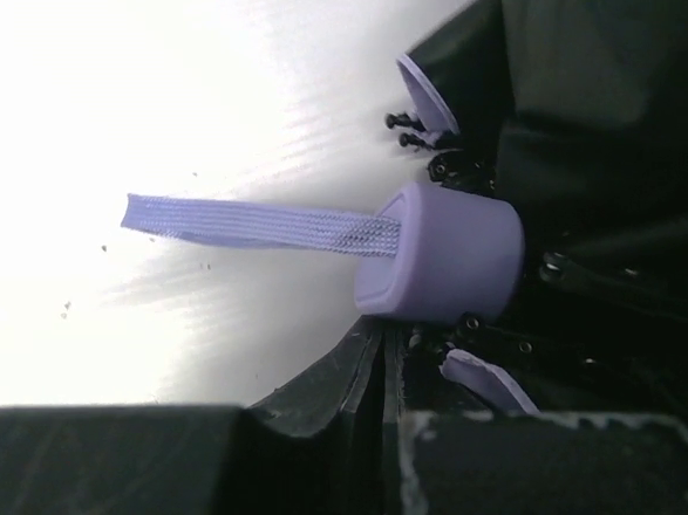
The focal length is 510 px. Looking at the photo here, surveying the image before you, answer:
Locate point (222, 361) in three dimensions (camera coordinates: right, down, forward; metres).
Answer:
(-0.034, 0.029, 0.148)

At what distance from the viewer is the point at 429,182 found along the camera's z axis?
15.2 cm

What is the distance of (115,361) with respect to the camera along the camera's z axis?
14.4 centimetres

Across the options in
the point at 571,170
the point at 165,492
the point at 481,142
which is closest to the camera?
the point at 165,492

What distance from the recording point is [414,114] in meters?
0.15

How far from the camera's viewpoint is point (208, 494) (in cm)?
3.3

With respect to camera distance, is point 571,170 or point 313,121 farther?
point 313,121

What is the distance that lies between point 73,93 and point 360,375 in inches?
4.10

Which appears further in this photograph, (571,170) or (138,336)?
(138,336)

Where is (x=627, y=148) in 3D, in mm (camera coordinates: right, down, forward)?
(60, -23, 100)

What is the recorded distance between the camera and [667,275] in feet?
0.34

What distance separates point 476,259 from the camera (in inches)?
4.54

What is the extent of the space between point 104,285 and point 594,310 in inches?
4.95

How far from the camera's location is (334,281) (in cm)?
15.1

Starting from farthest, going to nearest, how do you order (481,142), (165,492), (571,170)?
(481,142)
(571,170)
(165,492)

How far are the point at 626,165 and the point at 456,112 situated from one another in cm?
4.3

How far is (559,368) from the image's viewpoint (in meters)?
0.12

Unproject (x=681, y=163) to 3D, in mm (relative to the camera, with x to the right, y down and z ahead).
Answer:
(69, -19, 96)

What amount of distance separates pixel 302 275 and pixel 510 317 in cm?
6.0

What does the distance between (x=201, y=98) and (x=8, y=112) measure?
0.04 metres

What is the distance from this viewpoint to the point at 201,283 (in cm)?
14.6

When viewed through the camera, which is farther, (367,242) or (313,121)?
(313,121)

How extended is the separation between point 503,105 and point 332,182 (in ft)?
0.17
